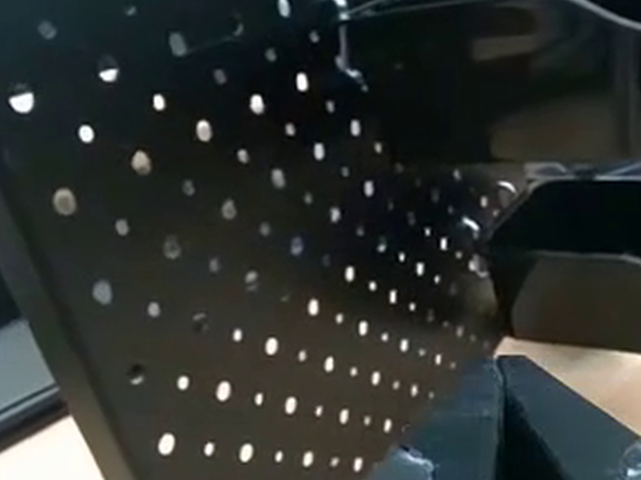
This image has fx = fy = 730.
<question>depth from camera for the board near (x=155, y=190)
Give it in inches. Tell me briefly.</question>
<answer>It's 8.5 in away.</answer>
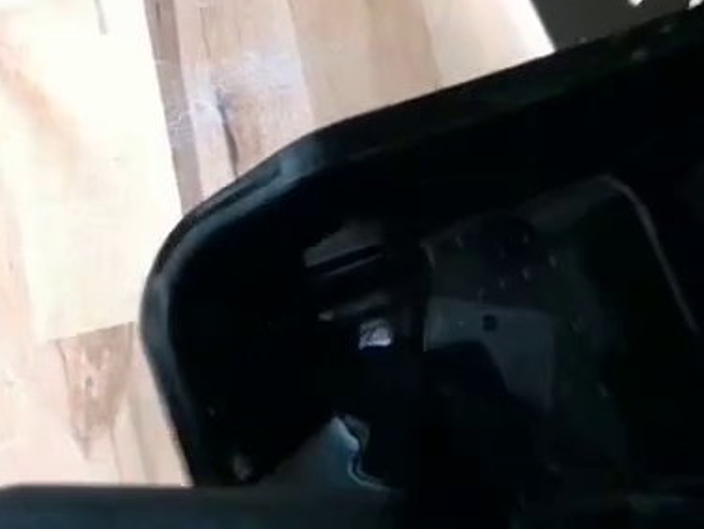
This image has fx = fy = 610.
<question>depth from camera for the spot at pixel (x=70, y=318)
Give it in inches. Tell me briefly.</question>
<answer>It's 6.6 in away.</answer>
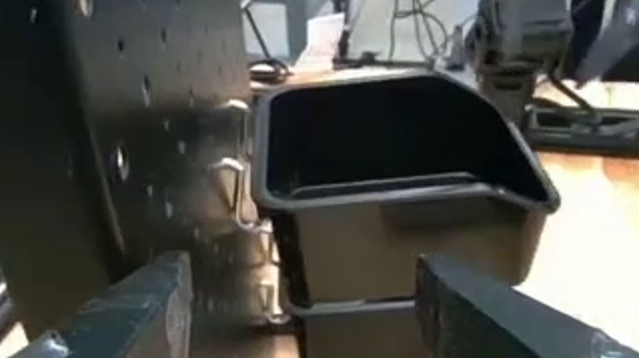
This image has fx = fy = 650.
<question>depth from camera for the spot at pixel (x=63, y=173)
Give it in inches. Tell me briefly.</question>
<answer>It's 4.1 in away.</answer>
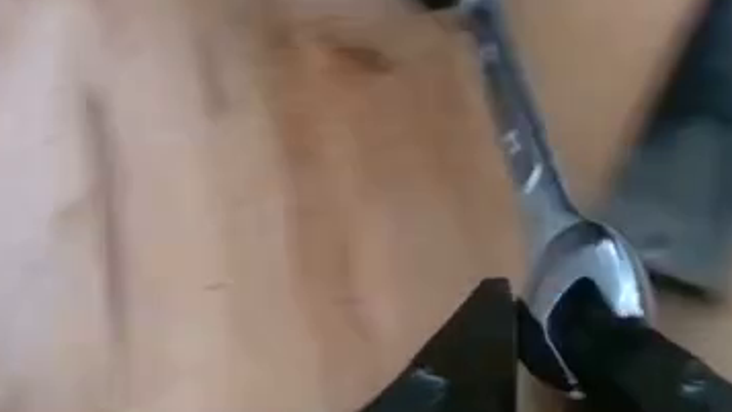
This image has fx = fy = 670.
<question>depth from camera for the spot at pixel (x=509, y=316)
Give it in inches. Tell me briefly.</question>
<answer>It's 3.4 in away.</answer>
